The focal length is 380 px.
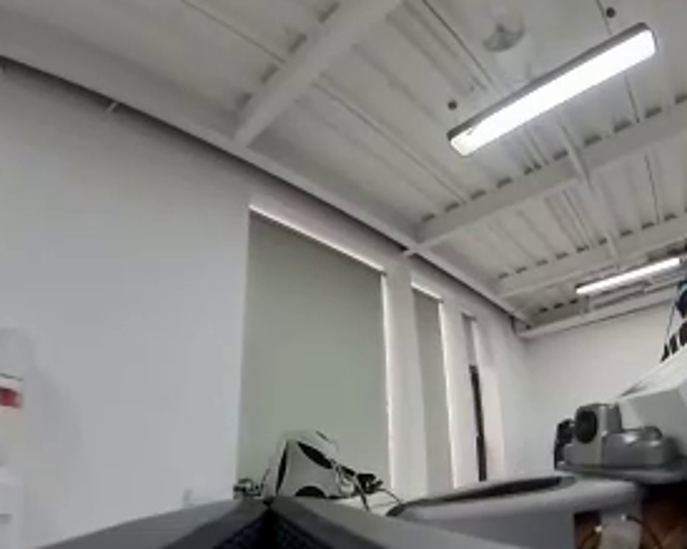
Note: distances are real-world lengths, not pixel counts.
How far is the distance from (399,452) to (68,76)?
3305 millimetres

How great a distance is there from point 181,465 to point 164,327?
0.670 meters

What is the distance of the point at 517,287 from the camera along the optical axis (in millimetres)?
4374

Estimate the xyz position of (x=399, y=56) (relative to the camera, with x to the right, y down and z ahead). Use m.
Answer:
(0.347, -1.214, 2.014)

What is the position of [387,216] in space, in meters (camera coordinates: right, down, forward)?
(0.364, -0.474, 3.153)

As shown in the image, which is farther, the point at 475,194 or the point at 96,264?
the point at 475,194

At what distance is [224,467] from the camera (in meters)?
1.654

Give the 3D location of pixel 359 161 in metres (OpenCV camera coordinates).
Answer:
(0.131, -0.823, 2.759)

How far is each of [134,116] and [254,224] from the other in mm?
1029

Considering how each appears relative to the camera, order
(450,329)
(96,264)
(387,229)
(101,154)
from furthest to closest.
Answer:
(450,329) > (387,229) > (101,154) > (96,264)

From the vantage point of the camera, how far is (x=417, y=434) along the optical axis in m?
2.881

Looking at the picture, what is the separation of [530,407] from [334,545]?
5501 millimetres

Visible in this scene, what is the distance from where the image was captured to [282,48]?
1.901 metres

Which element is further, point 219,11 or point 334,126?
point 334,126

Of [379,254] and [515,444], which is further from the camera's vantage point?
[515,444]

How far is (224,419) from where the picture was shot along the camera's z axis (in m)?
1.752

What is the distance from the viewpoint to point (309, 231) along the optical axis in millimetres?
2852

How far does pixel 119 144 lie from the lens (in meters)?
1.819

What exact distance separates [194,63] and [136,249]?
43.99 inches

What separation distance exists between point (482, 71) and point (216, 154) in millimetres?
1710

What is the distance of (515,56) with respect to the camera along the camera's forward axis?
5.317 feet

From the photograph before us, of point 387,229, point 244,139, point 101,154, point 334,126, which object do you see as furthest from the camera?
point 387,229

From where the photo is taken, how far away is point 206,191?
2179 millimetres
